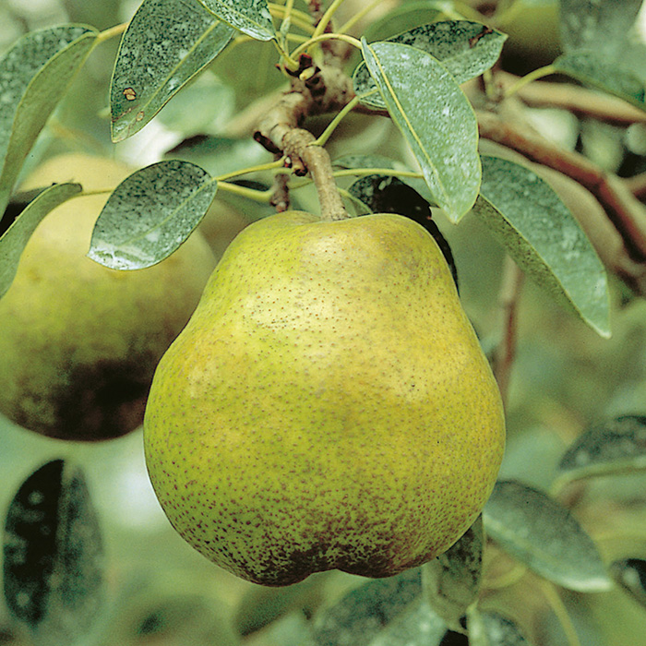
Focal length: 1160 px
The estimated depth of the green leaf @ 430,121 from the camera is 10.5 inches.
The photo places point 214,466 at a depth of 10.7 inches.
The z-distance from the camera to point 384,389 is 10.6 inches.
Measured from the camera, the ripe pear @ 324,405 is 10.5 inches away.
In the real scene, the ripe pear @ 324,405 and the green leaf @ 430,121 are separated by 2.8 inches, point to point.
The Euclidean distance from point 271,394 to point 214,466 measures 0.9 inches.
The distance from the camera to point 370,544 comes out to 10.9 inches.
